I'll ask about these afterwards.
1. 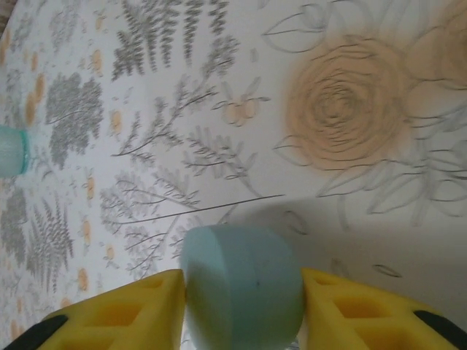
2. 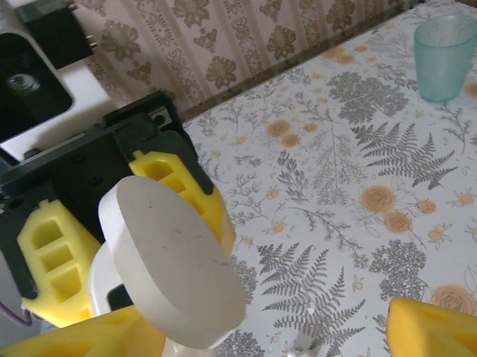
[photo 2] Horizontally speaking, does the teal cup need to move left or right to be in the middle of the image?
left
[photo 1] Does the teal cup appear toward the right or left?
left
